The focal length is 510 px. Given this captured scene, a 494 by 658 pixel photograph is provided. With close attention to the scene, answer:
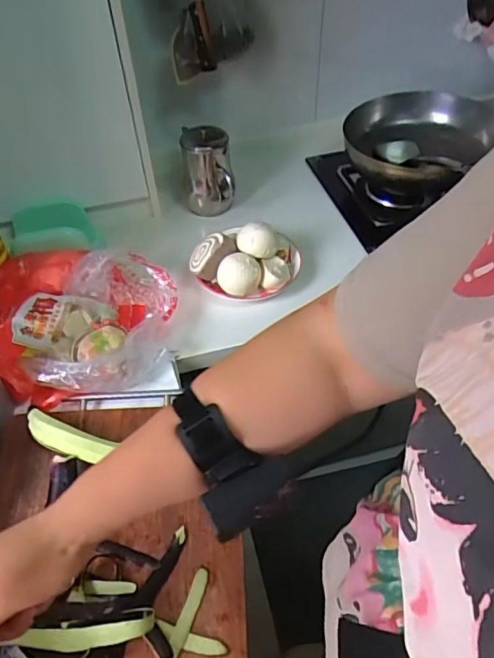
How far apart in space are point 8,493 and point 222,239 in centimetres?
53.0

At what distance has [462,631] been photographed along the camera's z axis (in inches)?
9.23

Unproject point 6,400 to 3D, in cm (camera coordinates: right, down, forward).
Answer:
(-37.5, 11.1, 79.2)

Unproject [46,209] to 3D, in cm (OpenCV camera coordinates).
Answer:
(-41.7, -24.9, 105.9)

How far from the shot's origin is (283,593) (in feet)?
4.54

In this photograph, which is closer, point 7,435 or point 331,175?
point 7,435

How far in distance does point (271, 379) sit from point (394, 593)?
0.551ft

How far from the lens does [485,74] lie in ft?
4.15

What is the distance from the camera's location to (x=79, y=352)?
81.7 cm

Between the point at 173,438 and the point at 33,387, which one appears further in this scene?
the point at 33,387

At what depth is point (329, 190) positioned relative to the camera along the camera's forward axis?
1180mm

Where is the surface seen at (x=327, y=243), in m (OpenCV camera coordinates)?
(0.173, -0.182, 1.090)

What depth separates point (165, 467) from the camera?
367mm

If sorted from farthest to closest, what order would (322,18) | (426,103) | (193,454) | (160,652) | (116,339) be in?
(426,103)
(322,18)
(116,339)
(160,652)
(193,454)

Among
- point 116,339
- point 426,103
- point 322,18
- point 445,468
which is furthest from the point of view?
point 426,103

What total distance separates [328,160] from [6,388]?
0.91 meters

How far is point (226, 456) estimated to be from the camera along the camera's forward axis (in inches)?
14.71

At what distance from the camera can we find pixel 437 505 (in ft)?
0.85

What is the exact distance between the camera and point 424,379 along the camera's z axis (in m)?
0.32

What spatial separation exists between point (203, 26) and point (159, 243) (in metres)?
0.47

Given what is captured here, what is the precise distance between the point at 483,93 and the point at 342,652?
1395 mm

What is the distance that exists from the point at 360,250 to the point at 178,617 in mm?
788
